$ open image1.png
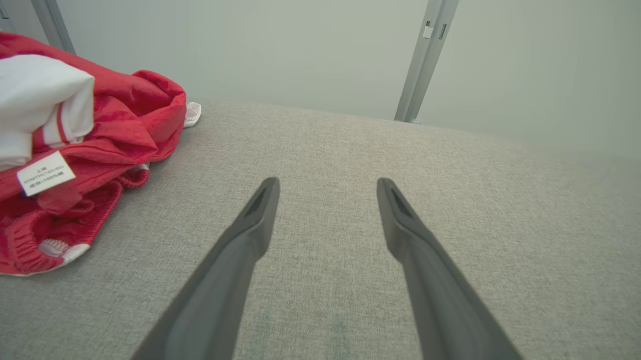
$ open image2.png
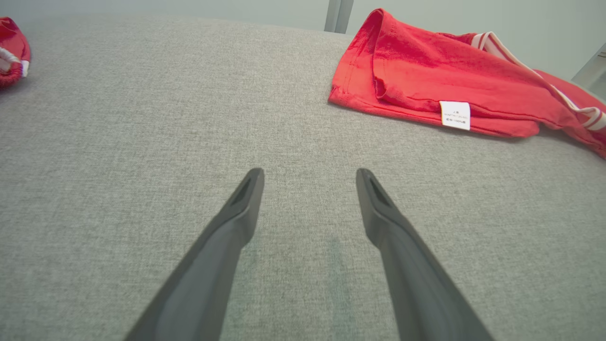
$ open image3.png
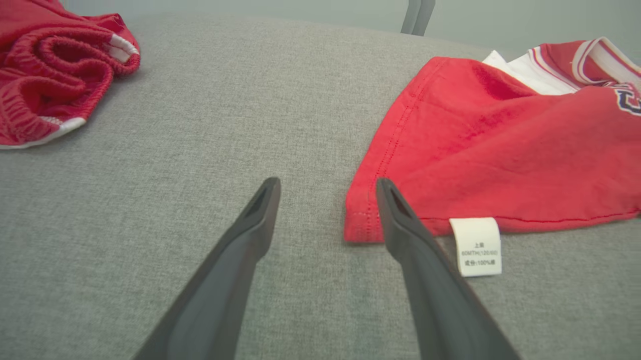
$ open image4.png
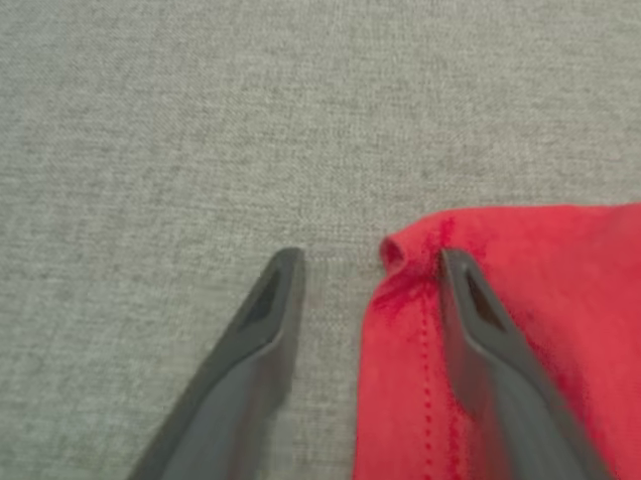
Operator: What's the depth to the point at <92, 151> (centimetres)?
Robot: 11.4 cm
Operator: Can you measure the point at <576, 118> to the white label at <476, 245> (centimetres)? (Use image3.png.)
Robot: 13.4 cm
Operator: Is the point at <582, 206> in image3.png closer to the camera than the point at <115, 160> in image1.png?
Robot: yes
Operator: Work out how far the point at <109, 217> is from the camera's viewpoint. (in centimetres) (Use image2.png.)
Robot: 12.3 cm
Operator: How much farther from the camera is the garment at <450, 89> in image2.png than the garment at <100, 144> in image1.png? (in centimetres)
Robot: 4.9 cm
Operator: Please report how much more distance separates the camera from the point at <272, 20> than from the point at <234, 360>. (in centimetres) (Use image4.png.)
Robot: 6.3 cm
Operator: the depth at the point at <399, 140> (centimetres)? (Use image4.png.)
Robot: 11.3 cm
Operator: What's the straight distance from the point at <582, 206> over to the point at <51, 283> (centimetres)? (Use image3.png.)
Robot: 31.3 cm
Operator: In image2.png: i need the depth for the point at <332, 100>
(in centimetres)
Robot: 20.7 cm
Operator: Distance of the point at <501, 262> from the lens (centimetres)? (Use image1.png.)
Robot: 19.9 cm
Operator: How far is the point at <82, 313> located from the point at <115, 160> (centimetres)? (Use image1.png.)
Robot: 10.7 cm
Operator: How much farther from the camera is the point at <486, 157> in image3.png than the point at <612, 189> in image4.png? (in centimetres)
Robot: 5.5 cm
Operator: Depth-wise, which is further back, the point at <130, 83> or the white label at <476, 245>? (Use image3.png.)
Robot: the point at <130, 83>
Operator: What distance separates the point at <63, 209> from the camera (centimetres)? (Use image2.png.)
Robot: 12.2 cm
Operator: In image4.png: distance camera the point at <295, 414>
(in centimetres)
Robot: 8.4 cm
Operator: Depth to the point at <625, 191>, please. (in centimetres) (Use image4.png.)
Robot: 10.4 cm
